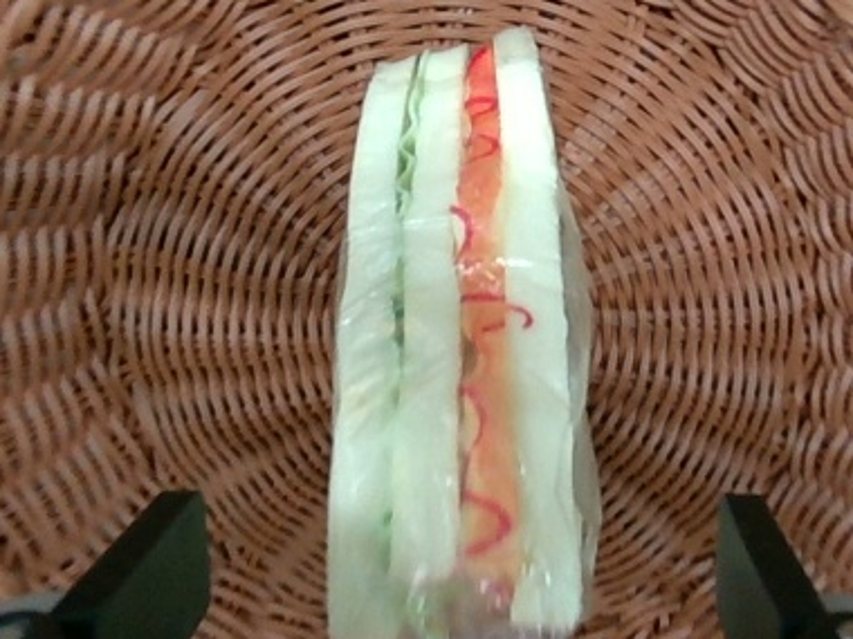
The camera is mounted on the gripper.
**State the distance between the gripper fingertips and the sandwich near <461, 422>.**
About 0.016 m

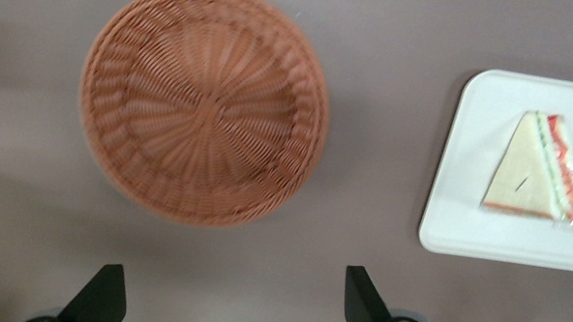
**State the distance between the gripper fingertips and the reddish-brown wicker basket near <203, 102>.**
About 0.347 m

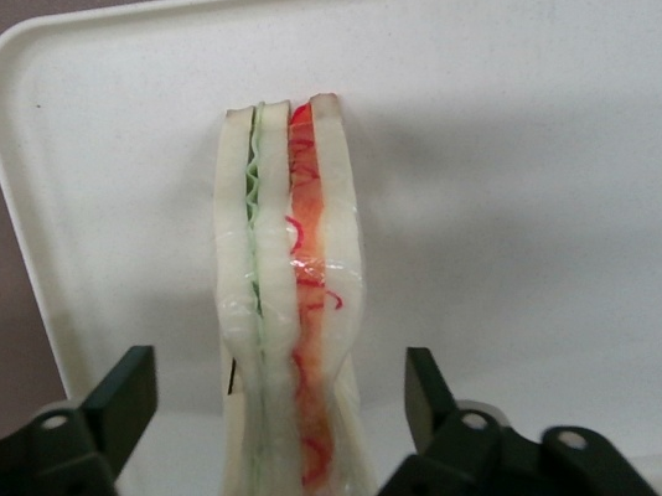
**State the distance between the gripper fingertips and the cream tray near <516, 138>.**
About 0.134 m

